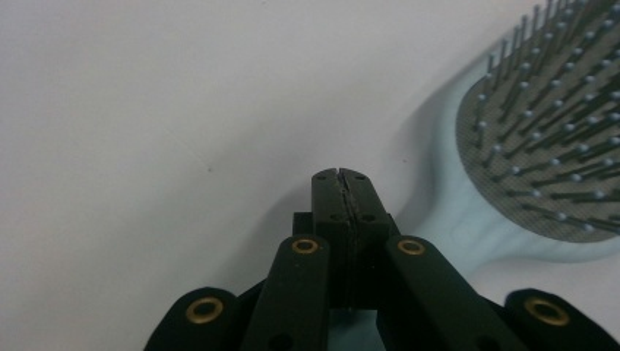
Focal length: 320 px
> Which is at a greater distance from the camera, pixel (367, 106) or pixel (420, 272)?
pixel (367, 106)
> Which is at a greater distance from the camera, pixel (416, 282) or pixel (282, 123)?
pixel (282, 123)
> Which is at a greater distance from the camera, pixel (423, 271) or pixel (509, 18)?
pixel (509, 18)
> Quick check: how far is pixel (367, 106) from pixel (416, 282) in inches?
3.4 in
